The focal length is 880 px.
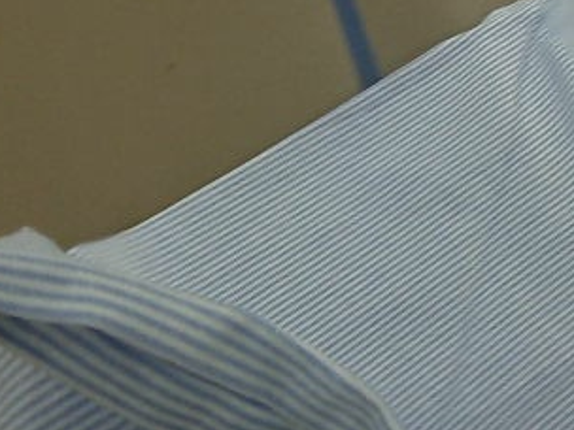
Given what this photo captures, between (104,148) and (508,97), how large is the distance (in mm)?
154

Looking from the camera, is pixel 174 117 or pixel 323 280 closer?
pixel 323 280

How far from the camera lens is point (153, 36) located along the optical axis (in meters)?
0.342

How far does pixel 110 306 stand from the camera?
19.6 centimetres

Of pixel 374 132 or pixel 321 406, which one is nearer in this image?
pixel 321 406

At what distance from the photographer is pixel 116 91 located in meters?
0.331

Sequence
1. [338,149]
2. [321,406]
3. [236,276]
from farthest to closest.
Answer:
[338,149], [236,276], [321,406]

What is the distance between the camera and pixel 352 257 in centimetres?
30.8

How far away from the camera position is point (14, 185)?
0.314 meters

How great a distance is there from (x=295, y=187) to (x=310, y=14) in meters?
0.078

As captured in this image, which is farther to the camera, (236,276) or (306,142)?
(306,142)

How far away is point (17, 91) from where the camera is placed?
1.079 feet

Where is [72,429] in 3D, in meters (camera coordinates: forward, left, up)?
(0.258, 0.059, -0.059)

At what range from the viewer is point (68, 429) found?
25.8 centimetres

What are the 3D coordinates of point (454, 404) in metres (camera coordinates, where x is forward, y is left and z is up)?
(0.290, -0.055, -0.062)

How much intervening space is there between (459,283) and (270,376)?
129 mm

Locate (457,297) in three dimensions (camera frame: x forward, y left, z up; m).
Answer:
(0.304, -0.059, -0.029)

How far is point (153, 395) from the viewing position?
0.203 meters

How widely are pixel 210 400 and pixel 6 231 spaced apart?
0.137 metres

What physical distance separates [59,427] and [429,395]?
11.5 centimetres

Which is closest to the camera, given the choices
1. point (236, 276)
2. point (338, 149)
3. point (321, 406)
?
point (321, 406)

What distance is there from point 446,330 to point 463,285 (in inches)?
0.69

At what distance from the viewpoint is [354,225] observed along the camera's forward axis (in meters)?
0.312
